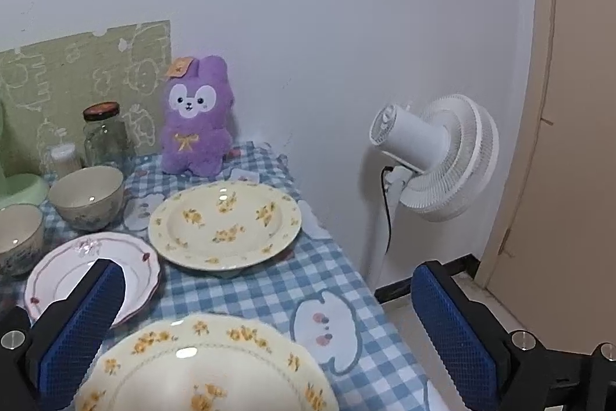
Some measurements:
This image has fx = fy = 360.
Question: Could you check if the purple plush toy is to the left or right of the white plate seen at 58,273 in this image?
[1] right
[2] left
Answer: [1]

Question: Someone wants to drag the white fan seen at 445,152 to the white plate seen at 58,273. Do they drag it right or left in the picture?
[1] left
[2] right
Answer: [1]

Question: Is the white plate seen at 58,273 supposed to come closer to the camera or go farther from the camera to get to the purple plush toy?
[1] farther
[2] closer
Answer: [1]

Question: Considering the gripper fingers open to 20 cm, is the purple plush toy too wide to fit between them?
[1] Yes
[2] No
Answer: [2]

